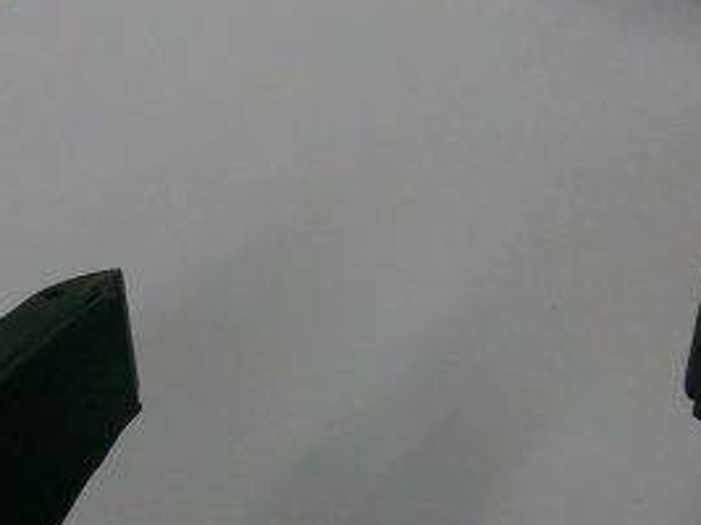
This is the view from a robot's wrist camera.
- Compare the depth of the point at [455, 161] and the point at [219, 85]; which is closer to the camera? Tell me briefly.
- That would be the point at [455, 161].
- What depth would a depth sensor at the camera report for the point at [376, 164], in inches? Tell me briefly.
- Maybe 9.7 inches.
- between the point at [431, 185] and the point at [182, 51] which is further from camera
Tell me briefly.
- Farther: the point at [182, 51]
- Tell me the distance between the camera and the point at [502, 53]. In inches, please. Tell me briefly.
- It's about 11.3 inches away.
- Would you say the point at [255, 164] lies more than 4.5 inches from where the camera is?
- yes
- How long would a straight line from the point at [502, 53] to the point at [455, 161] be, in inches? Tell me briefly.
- Looks like 3.2 inches.
